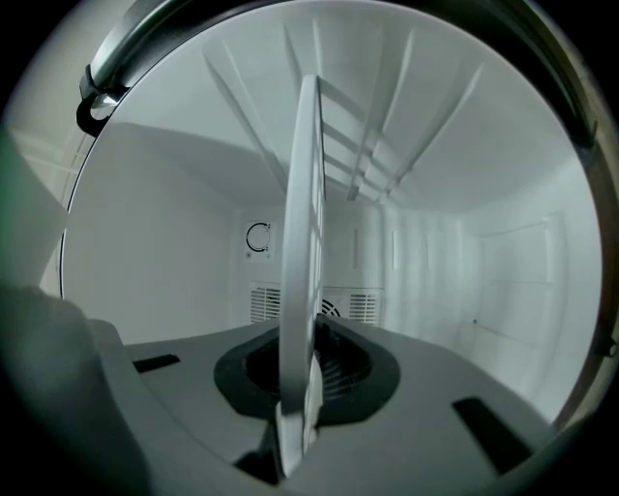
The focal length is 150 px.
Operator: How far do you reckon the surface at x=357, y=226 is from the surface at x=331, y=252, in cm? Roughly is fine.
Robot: 5 centimeters
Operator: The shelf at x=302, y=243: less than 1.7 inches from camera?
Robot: nope
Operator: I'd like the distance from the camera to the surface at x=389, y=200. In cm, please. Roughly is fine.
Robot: 18 centimeters
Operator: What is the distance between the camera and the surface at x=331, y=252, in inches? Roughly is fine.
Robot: 8 inches
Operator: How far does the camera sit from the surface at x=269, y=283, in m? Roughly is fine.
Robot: 0.21 meters
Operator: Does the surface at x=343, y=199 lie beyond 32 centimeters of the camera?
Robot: nope
